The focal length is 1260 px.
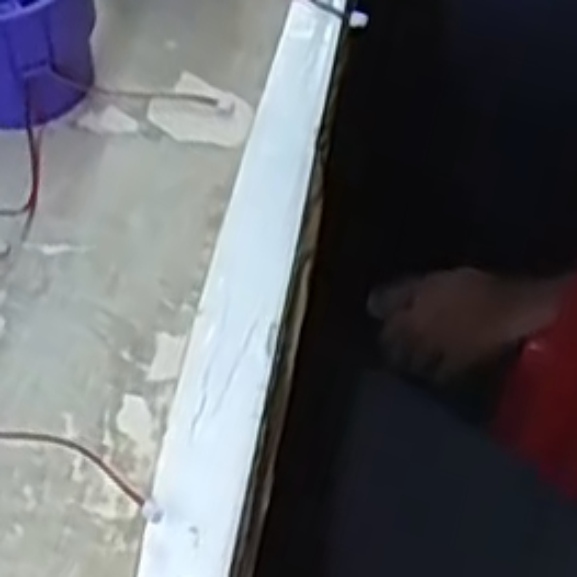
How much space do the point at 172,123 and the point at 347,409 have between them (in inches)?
5.29

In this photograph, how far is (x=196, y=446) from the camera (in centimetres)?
33.2

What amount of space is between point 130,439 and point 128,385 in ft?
0.06

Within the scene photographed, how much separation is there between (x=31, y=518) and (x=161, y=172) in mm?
120

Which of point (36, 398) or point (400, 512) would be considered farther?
point (400, 512)

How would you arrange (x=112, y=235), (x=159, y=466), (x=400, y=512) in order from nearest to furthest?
(x=159, y=466) → (x=112, y=235) → (x=400, y=512)

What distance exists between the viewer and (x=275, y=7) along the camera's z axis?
428 mm

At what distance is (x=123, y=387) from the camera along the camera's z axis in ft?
1.12

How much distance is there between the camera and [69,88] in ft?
1.27

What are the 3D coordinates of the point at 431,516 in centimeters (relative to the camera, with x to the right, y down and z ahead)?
(5.2, 8.4, 46.5)

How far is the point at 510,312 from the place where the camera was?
108.9 centimetres

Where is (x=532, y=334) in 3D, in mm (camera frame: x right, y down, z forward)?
(208, 40, 1099)

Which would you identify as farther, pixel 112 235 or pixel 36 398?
pixel 112 235

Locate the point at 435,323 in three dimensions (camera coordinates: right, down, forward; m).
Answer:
(0.127, 0.031, 1.105)

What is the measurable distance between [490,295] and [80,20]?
73.3cm

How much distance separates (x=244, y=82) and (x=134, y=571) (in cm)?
16.9

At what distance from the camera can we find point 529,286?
1.06m

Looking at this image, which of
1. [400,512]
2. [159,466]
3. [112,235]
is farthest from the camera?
[400,512]

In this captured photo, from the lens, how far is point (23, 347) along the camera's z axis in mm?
349

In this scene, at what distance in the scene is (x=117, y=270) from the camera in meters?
0.37

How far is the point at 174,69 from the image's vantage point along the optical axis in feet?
1.35

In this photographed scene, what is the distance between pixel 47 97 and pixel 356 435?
0.17 meters
